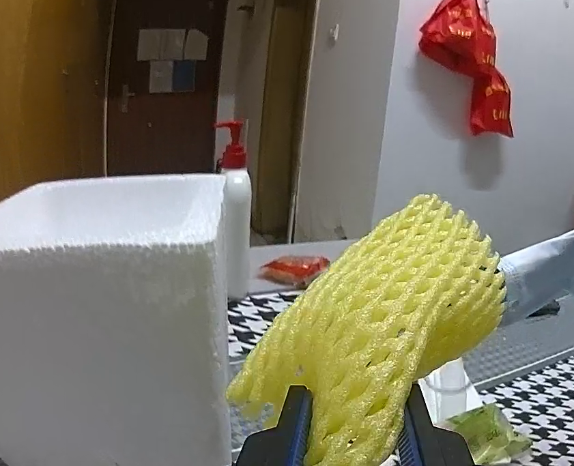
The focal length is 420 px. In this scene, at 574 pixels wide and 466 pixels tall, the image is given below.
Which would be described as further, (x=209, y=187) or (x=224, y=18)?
(x=224, y=18)

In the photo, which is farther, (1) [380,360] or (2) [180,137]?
(2) [180,137]

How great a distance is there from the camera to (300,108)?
2389 millimetres

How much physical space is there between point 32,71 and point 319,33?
4.579ft

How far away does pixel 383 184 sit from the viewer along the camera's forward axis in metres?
1.553

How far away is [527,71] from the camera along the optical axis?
160.1 cm

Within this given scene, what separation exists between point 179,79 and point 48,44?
236.4cm

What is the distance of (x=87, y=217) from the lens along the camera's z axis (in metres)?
0.324

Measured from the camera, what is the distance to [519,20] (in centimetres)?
149.9

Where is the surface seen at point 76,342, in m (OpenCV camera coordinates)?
(-0.109, 0.051, 0.191)

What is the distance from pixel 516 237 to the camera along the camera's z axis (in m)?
1.883

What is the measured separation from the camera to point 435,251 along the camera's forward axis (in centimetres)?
13.5

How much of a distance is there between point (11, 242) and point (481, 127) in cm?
167.2

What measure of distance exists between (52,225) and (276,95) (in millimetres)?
2728

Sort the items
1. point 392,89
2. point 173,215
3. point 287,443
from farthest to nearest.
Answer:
point 392,89 > point 173,215 > point 287,443

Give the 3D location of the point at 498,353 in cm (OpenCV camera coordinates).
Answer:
(21.6, 12.2, 37.9)

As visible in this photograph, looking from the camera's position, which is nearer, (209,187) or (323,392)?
(323,392)

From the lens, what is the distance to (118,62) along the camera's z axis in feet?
11.138

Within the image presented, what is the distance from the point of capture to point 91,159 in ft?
9.340

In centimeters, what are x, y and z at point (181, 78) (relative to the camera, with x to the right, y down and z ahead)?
(-100.6, -143.3, 363.8)

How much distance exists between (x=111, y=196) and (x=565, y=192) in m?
2.293

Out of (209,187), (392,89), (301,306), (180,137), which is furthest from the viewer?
(180,137)

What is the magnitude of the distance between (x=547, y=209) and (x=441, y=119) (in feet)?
2.941
